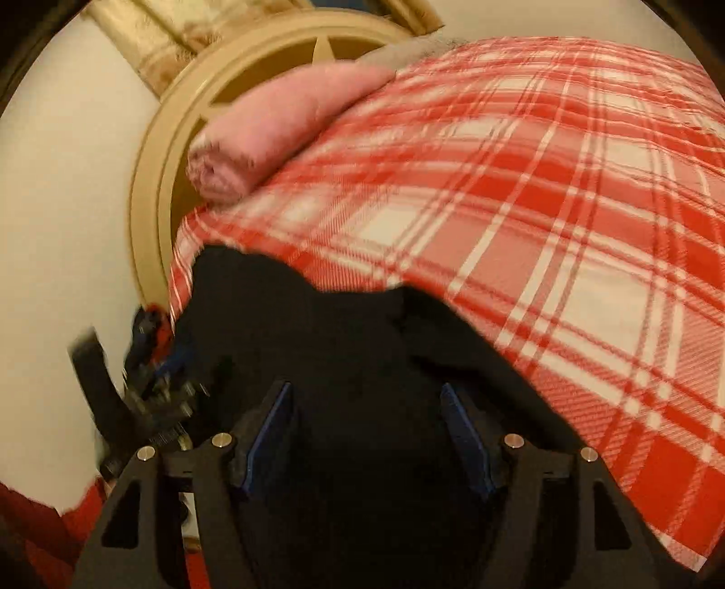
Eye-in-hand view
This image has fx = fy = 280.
Determine whether pixel (382, 277) is positioned at a distance of less than 5 inches from the camera.
[A] Yes
[B] No
Answer: [B] No
the pants located at (345, 345) or pixel (550, 407) nearer to camera
[A] the pants located at (345, 345)
[B] pixel (550, 407)
Answer: [B] pixel (550, 407)
Which is farther out, pixel (460, 521) or pixel (527, 454)?
[A] pixel (527, 454)
[B] pixel (460, 521)
Answer: [B] pixel (460, 521)
What's the spatial distance between pixel (527, 454) and the pants located at (345, 345)?
[A] 4.9 inches
[B] 23.0 inches
[C] 10.6 inches
[D] 2.2 inches
Answer: [A] 4.9 inches
Next, the distance between pixel (550, 407) and pixel (161, 277).
[A] 78.5 inches
[B] 46.4 inches
Answer: [B] 46.4 inches
